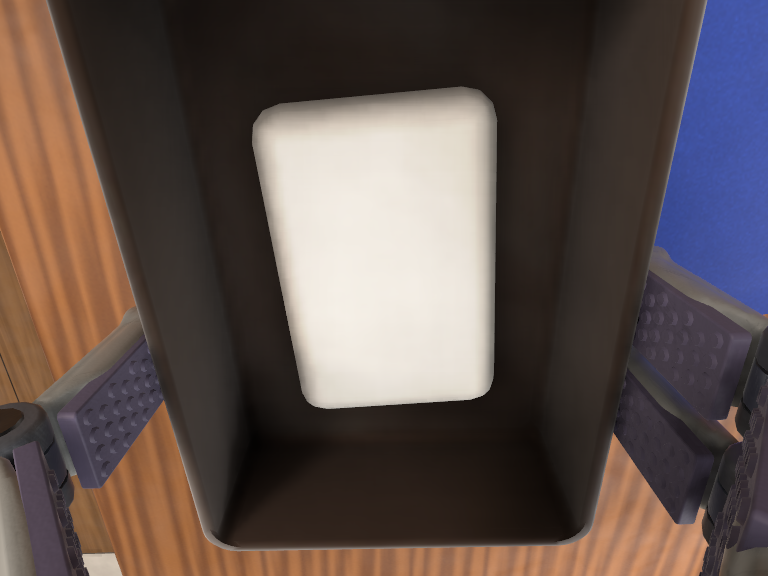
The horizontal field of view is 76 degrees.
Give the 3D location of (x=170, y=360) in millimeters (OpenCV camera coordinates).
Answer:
(-50, 17, 114)

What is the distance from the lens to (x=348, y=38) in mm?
119

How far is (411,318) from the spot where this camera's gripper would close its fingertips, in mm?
8

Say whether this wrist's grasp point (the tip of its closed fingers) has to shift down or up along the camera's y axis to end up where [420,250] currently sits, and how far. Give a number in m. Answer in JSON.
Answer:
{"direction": "up", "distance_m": 0.022}

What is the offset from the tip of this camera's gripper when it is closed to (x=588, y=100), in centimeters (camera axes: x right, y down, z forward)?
(4.9, -5.8, -0.9)

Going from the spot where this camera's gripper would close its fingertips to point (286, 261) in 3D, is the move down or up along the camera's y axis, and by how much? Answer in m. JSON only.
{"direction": "up", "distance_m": 0.019}

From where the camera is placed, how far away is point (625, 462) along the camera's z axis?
333mm

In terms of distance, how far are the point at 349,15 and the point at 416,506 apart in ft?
0.449

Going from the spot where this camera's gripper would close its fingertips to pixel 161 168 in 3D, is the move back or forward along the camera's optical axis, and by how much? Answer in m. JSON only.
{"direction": "back", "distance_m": 0.017}

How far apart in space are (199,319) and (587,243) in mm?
103

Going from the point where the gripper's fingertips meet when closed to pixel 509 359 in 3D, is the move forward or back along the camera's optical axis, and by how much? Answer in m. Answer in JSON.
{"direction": "forward", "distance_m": 0.030}

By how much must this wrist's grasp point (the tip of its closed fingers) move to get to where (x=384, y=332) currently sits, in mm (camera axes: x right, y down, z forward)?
(-1, 0, 5)

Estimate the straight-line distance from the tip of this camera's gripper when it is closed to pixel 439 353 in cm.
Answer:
1.7

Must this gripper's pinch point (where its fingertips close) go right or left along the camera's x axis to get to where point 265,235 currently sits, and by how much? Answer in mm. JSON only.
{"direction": "left", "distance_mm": 36}

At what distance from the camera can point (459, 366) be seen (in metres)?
0.140

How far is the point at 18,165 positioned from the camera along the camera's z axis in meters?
0.253

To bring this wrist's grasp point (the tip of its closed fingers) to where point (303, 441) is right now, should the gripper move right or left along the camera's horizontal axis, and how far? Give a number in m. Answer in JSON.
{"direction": "left", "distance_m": 0.030}

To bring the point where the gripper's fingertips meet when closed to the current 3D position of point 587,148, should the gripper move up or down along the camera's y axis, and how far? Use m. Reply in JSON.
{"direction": "up", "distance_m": 0.047}

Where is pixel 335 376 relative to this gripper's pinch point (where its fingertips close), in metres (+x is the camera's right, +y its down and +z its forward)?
(-0.016, 0.013, 0.012)

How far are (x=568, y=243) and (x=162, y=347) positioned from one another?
109 millimetres
